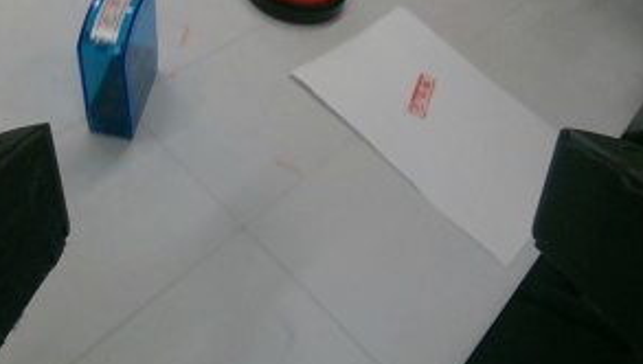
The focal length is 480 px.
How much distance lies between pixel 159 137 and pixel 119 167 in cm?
2.5

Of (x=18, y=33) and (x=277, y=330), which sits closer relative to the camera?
(x=277, y=330)

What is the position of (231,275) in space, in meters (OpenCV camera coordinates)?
(-0.039, 0.040, 0.199)

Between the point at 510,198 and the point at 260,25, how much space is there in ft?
0.572

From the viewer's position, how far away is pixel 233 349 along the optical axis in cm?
18.3

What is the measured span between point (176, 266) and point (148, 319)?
0.080ft

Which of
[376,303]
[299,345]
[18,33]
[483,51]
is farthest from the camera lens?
[483,51]

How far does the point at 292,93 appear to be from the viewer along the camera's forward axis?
266 millimetres

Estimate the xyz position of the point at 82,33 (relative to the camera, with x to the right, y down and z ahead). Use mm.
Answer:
(-94, -58, 177)

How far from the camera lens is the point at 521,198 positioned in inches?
10.67

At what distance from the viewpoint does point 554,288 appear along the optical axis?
0.260 meters

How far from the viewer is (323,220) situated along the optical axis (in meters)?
0.227

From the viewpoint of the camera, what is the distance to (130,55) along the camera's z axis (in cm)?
18.8

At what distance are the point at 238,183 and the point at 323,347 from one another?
0.084 metres

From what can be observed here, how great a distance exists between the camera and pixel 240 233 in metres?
0.211

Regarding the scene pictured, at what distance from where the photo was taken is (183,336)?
18.0cm

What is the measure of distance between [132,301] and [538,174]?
0.751 feet

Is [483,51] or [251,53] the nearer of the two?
[251,53]

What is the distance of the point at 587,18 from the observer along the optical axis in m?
0.393

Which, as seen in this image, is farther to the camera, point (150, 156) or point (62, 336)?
point (150, 156)

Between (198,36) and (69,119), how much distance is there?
9.1 cm

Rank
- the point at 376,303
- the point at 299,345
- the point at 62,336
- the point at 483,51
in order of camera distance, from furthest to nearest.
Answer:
1. the point at 483,51
2. the point at 376,303
3. the point at 299,345
4. the point at 62,336

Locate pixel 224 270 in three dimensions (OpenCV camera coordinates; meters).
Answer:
(-0.041, 0.038, 0.199)
